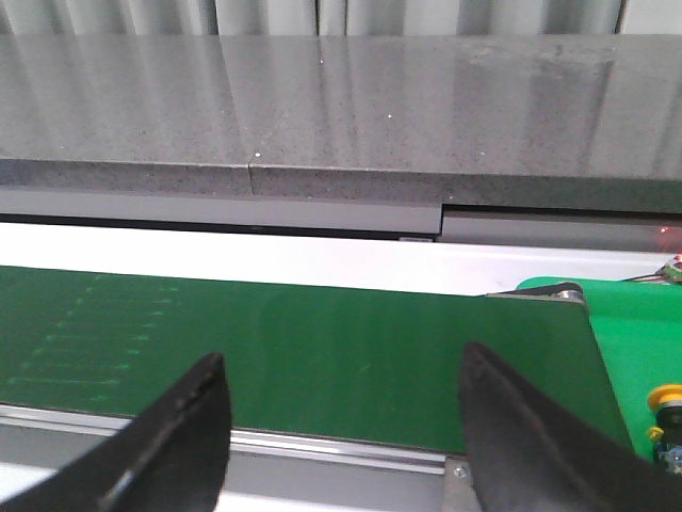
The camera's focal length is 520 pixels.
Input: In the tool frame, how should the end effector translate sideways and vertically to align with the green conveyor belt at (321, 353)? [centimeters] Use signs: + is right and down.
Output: [-1.5, 14.0]
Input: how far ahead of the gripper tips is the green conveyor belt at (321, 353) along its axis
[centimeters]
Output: 23.5
